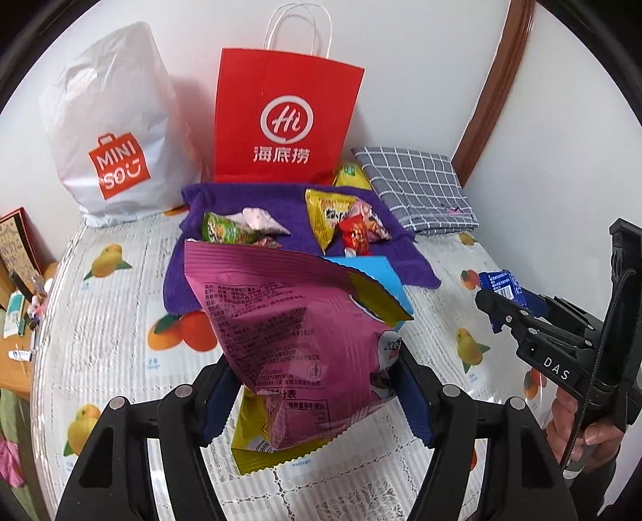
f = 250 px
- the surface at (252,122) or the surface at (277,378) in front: surface at (277,378)
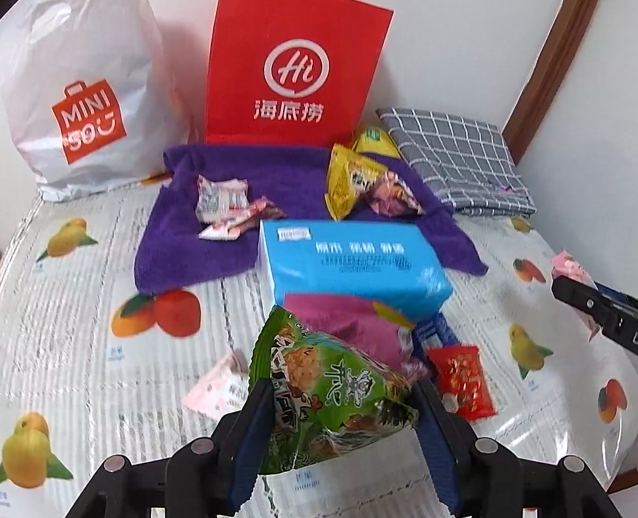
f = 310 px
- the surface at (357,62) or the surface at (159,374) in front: surface at (159,374)
